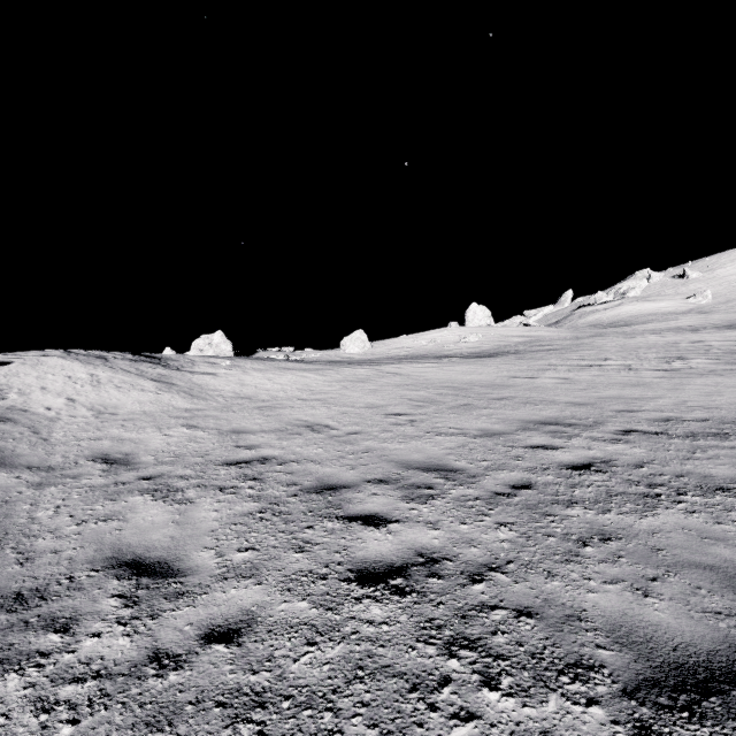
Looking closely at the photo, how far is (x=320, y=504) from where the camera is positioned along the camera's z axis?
4.96 metres

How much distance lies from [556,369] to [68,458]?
18.3 m

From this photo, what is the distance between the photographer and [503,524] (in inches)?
168

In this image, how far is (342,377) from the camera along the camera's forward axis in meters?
16.7

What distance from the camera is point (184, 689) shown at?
238cm

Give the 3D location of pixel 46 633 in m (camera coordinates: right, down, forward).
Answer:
(-2.51, 2.07, 2.88)

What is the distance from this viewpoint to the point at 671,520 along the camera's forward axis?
414 cm

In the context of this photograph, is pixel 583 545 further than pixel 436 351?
No

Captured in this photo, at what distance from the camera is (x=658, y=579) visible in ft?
10.4

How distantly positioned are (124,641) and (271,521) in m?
1.87

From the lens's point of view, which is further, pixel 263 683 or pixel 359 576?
pixel 359 576

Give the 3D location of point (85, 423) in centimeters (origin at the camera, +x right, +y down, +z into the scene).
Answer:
(-689, 136, 898)

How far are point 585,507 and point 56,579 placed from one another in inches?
228

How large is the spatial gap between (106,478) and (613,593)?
7078mm

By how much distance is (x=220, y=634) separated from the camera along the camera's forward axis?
111 inches

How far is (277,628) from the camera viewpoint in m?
2.85

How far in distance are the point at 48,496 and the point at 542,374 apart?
55.1ft

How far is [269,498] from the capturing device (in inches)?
204

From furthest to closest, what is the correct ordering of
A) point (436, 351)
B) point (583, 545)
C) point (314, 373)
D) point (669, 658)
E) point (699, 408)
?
point (436, 351), point (314, 373), point (699, 408), point (583, 545), point (669, 658)

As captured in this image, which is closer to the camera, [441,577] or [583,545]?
[441,577]

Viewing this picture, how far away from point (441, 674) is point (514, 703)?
0.45 m

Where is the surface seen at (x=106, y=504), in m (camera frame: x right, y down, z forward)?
(-3.66, 1.91, 5.14)

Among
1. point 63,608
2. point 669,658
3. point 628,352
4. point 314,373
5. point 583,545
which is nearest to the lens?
point 669,658
